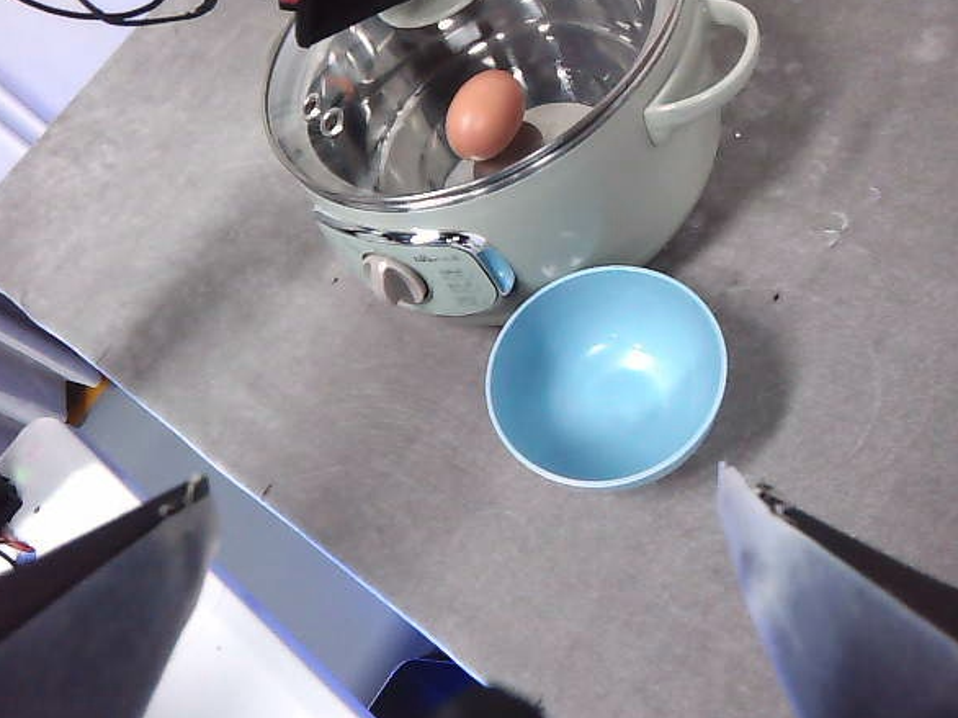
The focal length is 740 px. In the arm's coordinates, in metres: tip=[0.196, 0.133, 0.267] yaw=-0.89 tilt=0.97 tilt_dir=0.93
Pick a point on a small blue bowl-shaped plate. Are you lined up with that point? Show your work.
Small blue bowl-shaped plate: at (607, 373)
Going straight down, the gripper lands at: (654, 694)
Gap right in the picture ≈ -0.004 m
Gap up in the picture ≈ 0.162 m
Picture right, in the arm's axes = (cos(yaw), sin(yaw)) = (cos(-0.89), sin(-0.89)) = (0.629, -0.777)
Picture up, in the arm's axes = (-sin(yaw), cos(yaw)) = (0.777, 0.629)
Move = gap right · picture right + gap up · picture up = -0.004 · (0.629, -0.777) + 0.162 · (0.777, 0.629) = (0.123, 0.105) m
Target = tip + move = (0.196, 0.133) + (0.123, 0.105) = (0.319, 0.238) m
Length of the move = √(0.123² + 0.105²) = 0.162 m
Lined up (within 0.02 m)? 0.162 ≥ 0.02, so no
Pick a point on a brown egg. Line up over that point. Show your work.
Brown egg: at (486, 113)
Going straight down, the gripper lands at: (654, 694)
Gap right in the picture ≈ -0.050 m
Gap up in the picture ≈ 0.298 m
Picture right, in the arm's axes = (cos(yaw), sin(yaw)) = (cos(-0.89), sin(-0.89)) = (0.629, -0.777)
Picture up, in the arm's axes = (-sin(yaw), cos(yaw)) = (0.777, 0.629)
Move = gap right · picture right + gap up · picture up = -0.050 · (0.629, -0.777) + 0.298 · (0.777, 0.629) = (0.200, 0.226) m
Target = tip + move = (0.196, 0.133) + (0.200, 0.226) = (0.396, 0.359) m
Length of the move = √(0.200² + 0.226²) = 0.302 m
Lined up before moving (within 0.02 m)? 0.302 ≥ 0.02, so no
